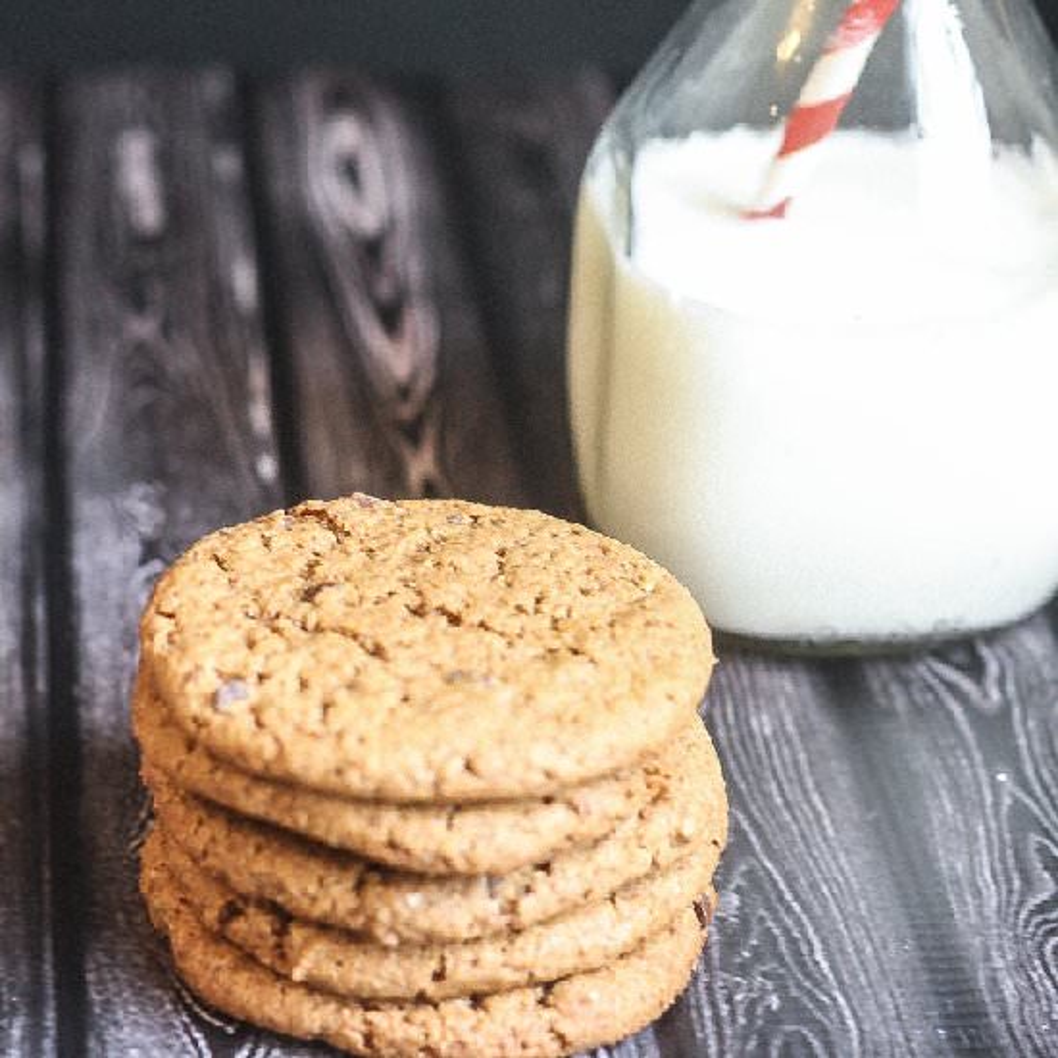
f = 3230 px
Question: How long is the cookie @ 456,899 from one end to the other?
A) 2.8 inches B) 5.4 inches
Answer: A

Question: In this picture, how far from the camera is the cookie @ 456,899?
A) 33.6 inches B) 8.3 inches C) 16.7 inches
Answer: C

